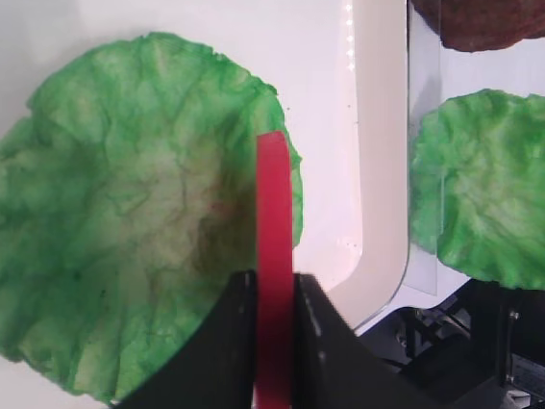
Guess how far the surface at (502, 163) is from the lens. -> 25.6 centimetres.
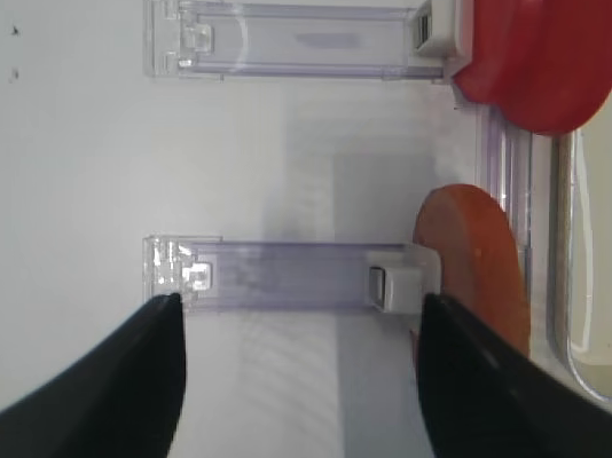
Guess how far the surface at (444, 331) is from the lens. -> 10.4 centimetres.
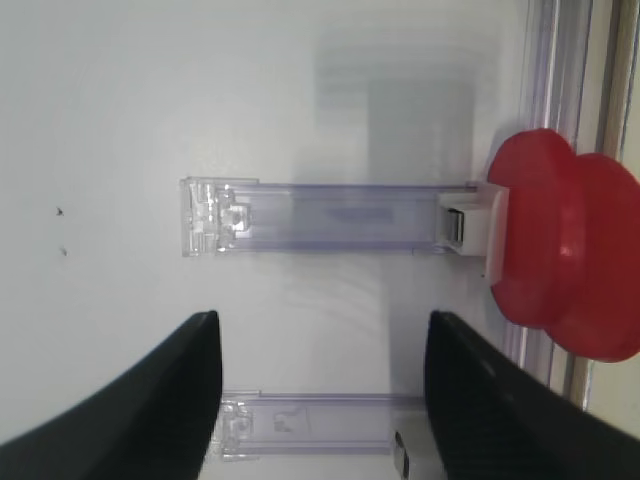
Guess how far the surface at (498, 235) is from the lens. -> 20.0 centimetres.
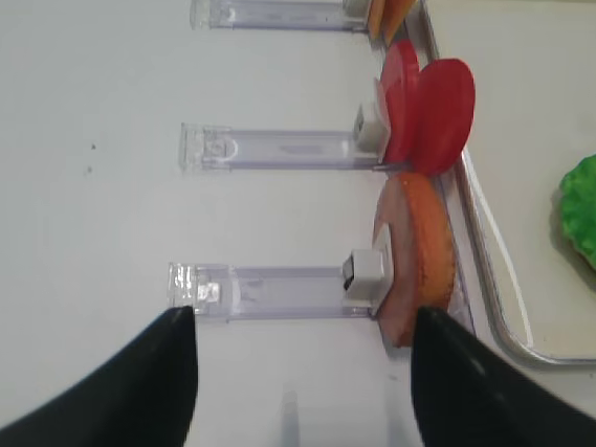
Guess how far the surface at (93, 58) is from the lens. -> 41.0 centimetres.
